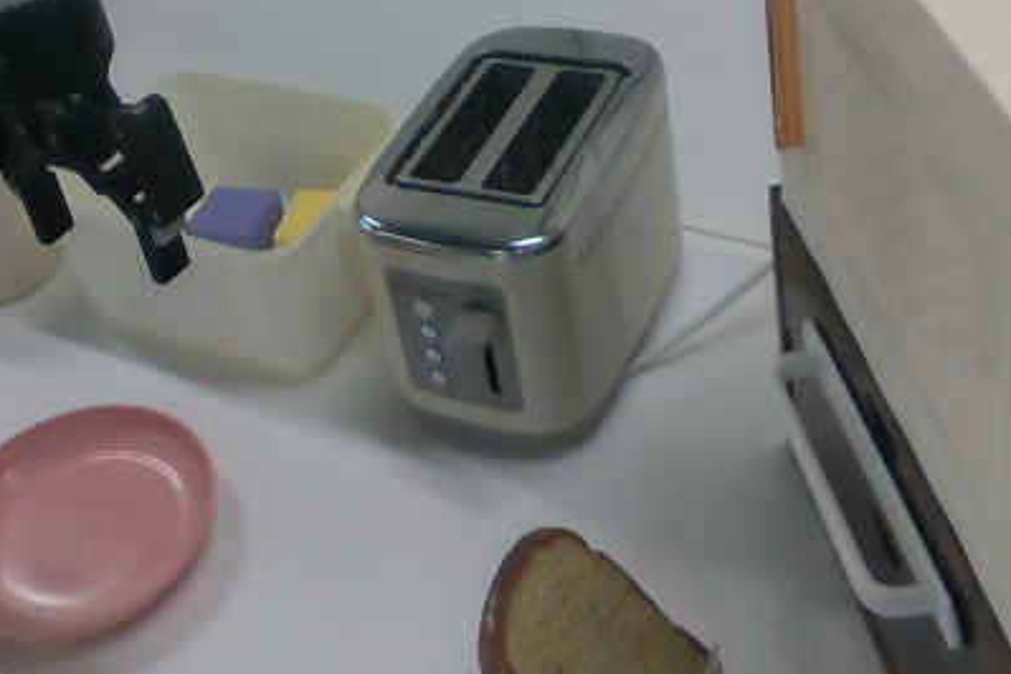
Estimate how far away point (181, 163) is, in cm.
73.4
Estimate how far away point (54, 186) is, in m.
0.830
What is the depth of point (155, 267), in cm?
76.6
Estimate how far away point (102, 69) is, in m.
0.734
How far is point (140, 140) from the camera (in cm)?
71.5
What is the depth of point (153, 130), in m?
0.721
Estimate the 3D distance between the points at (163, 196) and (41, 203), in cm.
12.3
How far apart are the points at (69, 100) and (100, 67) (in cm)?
2.2
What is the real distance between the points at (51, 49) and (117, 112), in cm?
4.4
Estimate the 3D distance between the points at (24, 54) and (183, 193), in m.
0.102
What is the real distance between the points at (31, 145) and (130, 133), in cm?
9.0
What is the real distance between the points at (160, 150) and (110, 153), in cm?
4.1
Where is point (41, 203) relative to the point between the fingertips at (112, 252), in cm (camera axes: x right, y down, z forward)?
-4.0, -2.4, 1.5
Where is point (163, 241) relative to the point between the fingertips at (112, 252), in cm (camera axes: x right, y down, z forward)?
3.1, -1.0, -5.4
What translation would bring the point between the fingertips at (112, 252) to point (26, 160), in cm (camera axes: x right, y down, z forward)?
-4.2, -4.9, -1.8
